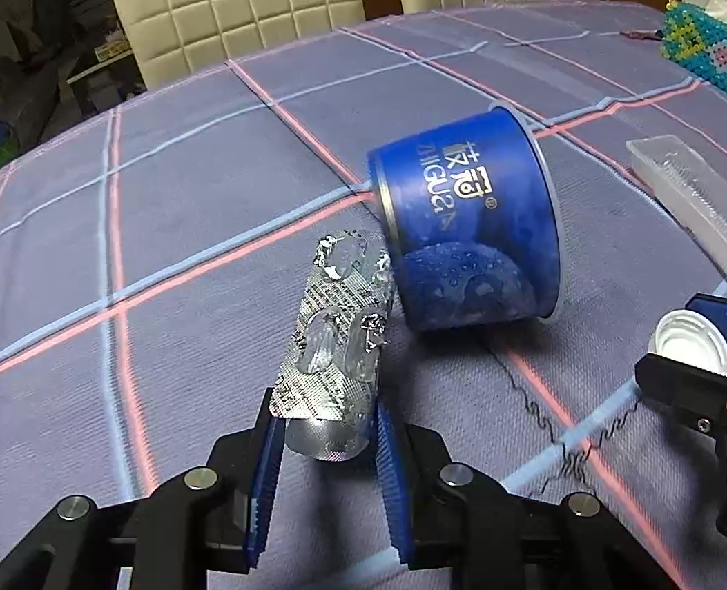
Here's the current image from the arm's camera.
Does the camera see the silver blister pack @ (338,332) from a shorter distance than the spot at (55,341)?
yes
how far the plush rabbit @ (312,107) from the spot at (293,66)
can't see any plush rabbit
